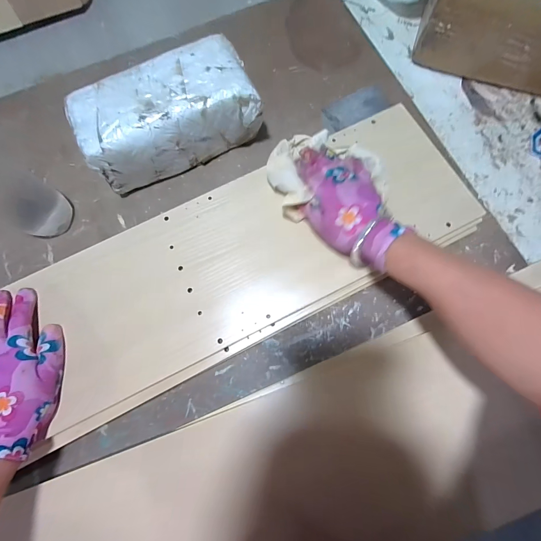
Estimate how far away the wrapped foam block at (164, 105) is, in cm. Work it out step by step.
Edge pixels: (81, 151), (251, 80)
Real size ≈ 26.7 cm
Size in pixels = √((251 - 81)² + (151 - 80)²) = 184 px
Focal length ≈ 290 px
Distance = focal length · real size / size in pixels = 290 · 26.7 / 184 = 42.1 cm
